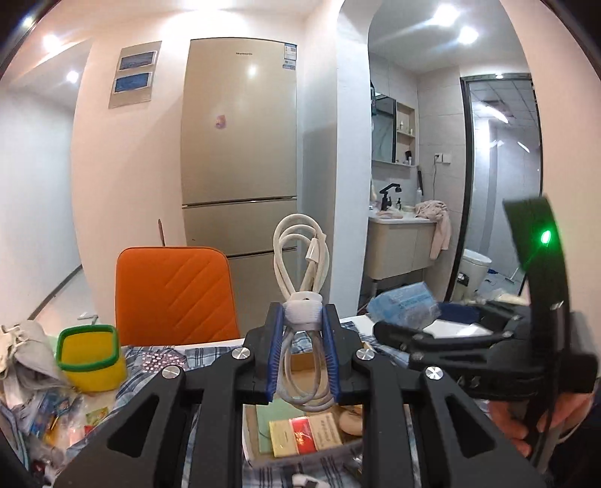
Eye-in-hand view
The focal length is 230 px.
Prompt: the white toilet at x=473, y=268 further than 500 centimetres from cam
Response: no

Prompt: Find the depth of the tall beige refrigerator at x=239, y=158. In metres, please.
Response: around 0.894 metres

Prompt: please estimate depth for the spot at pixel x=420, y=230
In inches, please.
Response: around 60.2 inches

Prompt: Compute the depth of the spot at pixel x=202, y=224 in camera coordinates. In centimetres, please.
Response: around 91.7 centimetres

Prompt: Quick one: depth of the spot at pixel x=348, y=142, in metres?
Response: around 1.141 metres

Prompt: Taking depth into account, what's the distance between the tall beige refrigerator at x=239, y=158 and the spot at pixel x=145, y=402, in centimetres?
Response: around 97.5 centimetres

